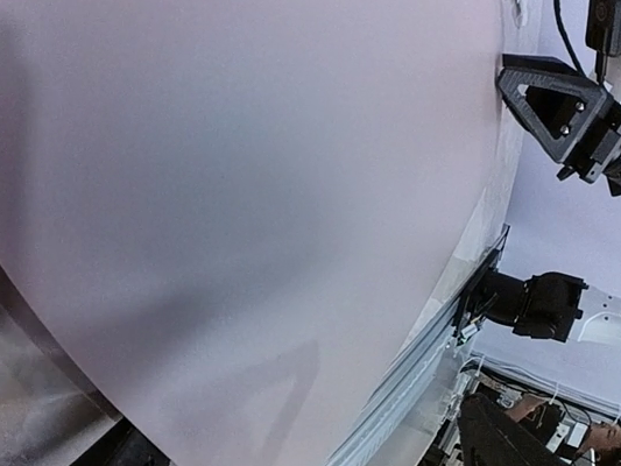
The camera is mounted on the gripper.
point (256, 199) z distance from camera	11.4 centimetres
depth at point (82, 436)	8.9 centimetres
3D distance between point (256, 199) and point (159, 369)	5.4 centimetres
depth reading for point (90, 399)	8.9 centimetres
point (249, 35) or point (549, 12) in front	point (249, 35)
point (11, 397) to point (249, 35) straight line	10.3 centimetres
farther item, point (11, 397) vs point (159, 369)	point (159, 369)
